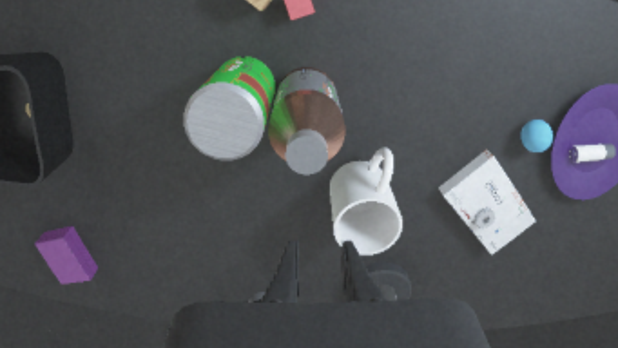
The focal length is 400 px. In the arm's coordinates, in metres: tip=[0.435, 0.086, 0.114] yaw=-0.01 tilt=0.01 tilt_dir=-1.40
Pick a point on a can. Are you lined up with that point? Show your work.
Can: pixel (231, 109)
Where the gripper would land: (315, 160)
Offset right in the picture ~ -0.064 m
Offset up in the picture ~ 0.026 m
Picture right, in the arm's axes = (cos(yaw), sin(yaw)) = (cos(-0.01), sin(-0.01)) = (1.000, -0.010)
Picture up, in the arm's axes = (-sin(yaw), cos(yaw)) = (0.010, 1.000)
Move = offset right * picture right + offset up * picture up = -0.064 * (1.000, -0.010) + 0.026 * (0.010, 1.000) = (-0.064, 0.027) m
Target = tip + move = (0.435, 0.086) + (-0.064, 0.027) = (0.371, 0.113) m
Distance to move = sqrt((-0.064)**2 + 0.027**2) = 0.069 m
Lined up (within 0.02 m)? 0.069 >= 0.02, so no
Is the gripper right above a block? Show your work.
Block: pixel (299, 4)
Where the gripper would land: (315, 160)
Offset right in the picture ~ -0.012 m
Offset up in the picture ~ 0.102 m
Picture right, in the arm's axes = (cos(yaw), sin(yaw)) = (cos(-0.01), sin(-0.01)) = (1.000, -0.010)
Picture up, in the arm's axes = (-sin(yaw), cos(yaw)) = (0.010, 1.000)
Move = offset right * picture right + offset up * picture up = -0.012 * (1.000, -0.010) + 0.102 * (0.010, 1.000) = (-0.011, 0.102) m
Target = tip + move = (0.435, 0.086) + (-0.011, 0.102) = (0.424, 0.188) m
Distance to move = sqrt((-0.011)**2 + 0.102**2) = 0.103 m
Lined up (within 0.02 m)? 0.103 >= 0.02, so no
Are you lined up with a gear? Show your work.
Gear: pixel (481, 218)
Where the gripper would land: (315, 160)
Offset right in the picture ~ 0.209 m
Offset up in the picture ~ -0.140 m
Picture right, in the arm's axes = (cos(yaw), sin(yaw)) = (cos(-0.01), sin(-0.01)) = (1.000, -0.010)
Picture up, in the arm's axes = (-sin(yaw), cos(yaw)) = (0.010, 1.000)
Move = offset right * picture right + offset up * picture up = 0.209 * (1.000, -0.010) + (-0.140) * (0.010, 1.000) = (0.208, -0.142) m
Target = tip + move = (0.435, 0.086) + (0.208, -0.142) = (0.643, -0.056) m
Distance to move = sqrt(0.208**2 + (-0.142)**2) = 0.252 m
Lined up (within 0.02 m)? 0.252 >= 0.02, so no
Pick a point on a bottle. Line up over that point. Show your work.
Bottle: pixel (307, 120)
Where the gripper would land: (315, 160)
Offset right in the picture ~ -0.005 m
Offset up in the picture ~ 0.021 m
Picture right, in the arm's axes = (cos(yaw), sin(yaw)) = (cos(-0.01), sin(-0.01)) = (1.000, -0.010)
Picture up, in the arm's axes = (-sin(yaw), cos(yaw)) = (0.010, 1.000)
Move = offset right * picture right + offset up * picture up = -0.005 * (1.000, -0.010) + 0.021 * (0.010, 1.000) = (-0.005, 0.021) m
Target = tip + move = (0.435, 0.086) + (-0.005, 0.021) = (0.430, 0.107) m
Distance to move = sqrt((-0.005)**2 + 0.021**2) = 0.022 m
Lined up already (within 0.02 m)? 0.022 >= 0.02, so no
